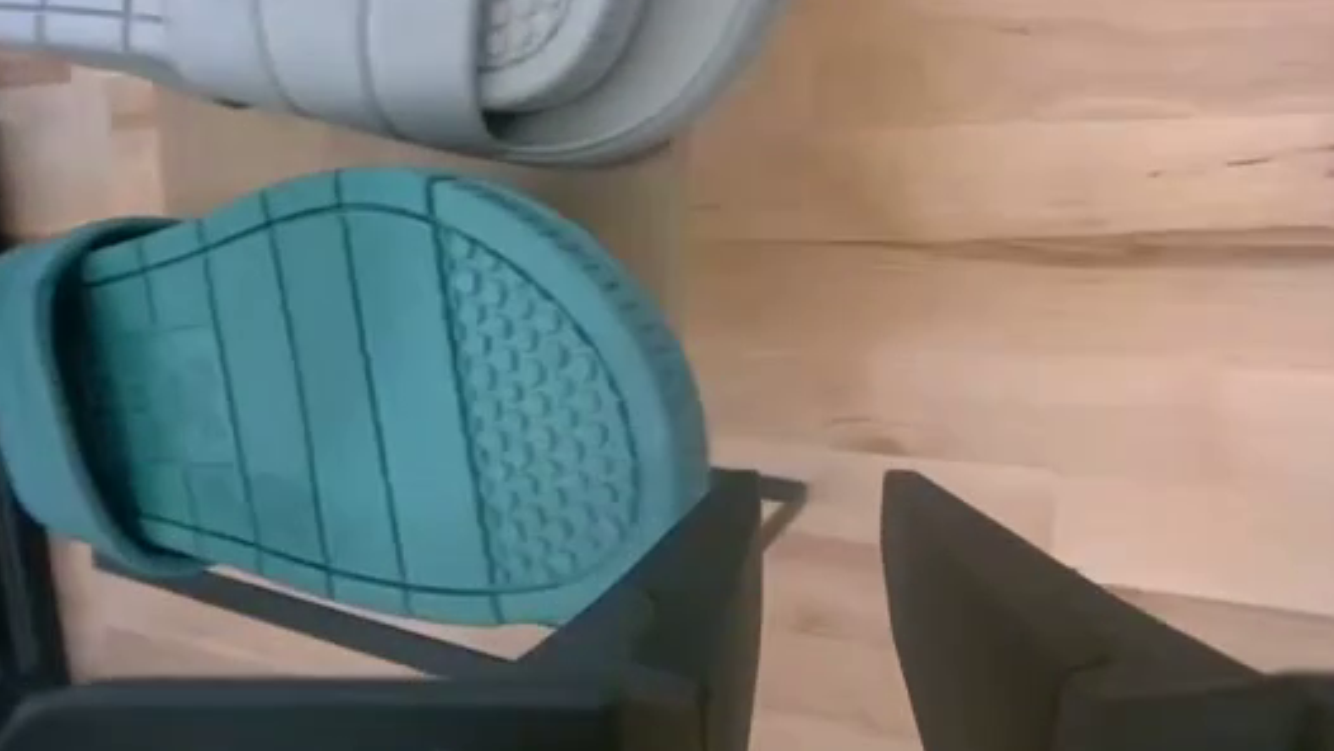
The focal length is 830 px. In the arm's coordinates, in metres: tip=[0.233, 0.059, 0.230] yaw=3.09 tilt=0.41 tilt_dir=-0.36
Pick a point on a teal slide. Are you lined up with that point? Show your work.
Teal slide: pixel (336, 389)
Going straight down, the gripper lands at: (1023, 270)
Offset right in the picture ≈ -0.130 m
Offset up in the picture ≈ -0.009 m
Picture right, in the arm's axes = (cos(yaw), sin(yaw)) = (cos(3.09), sin(3.09)) = (-0.999, 0.052)
Picture up, in the arm's axes = (-sin(yaw), cos(yaw)) = (-0.052, -0.999)
Move = offset right × picture right + offset up × picture up = -0.130 × (-0.999, 0.052) + (-0.009) × (-0.052, -0.999) = (0.130, 0.002) m
Target = tip + move = (0.233, 0.059) + (0.130, 0.002) = (0.363, 0.061) m
Distance to move = √(0.130² + 0.002²) = 0.130 m
Lined up (within 0.02 m)? 0.130 ≥ 0.02, so no
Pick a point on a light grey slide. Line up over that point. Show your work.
Light grey slide: pixel (521, 29)
Going straight down, the gripper lands at: (1023, 270)
Offset right in the picture ≈ -0.095 m
Offset up in the picture ≈ 0.071 m
Picture right, in the arm's axes = (cos(yaw), sin(yaw)) = (cos(3.09), sin(3.09)) = (-0.999, 0.052)
Picture up, in the arm's axes = (-sin(yaw), cos(yaw)) = (-0.052, -0.999)
Move = offset right × picture right + offset up × picture up = -0.095 × (-0.999, 0.052) + 0.071 × (-0.052, -0.999) = (0.091, -0.076) m
Target = tip + move = (0.233, 0.059) + (0.091, -0.076) = (0.324, -0.017) m
Distance to move = √(0.091² + (-0.076)²) = 0.119 m
Already lined up (within 0.02 m)? 0.119 ≥ 0.02, so no
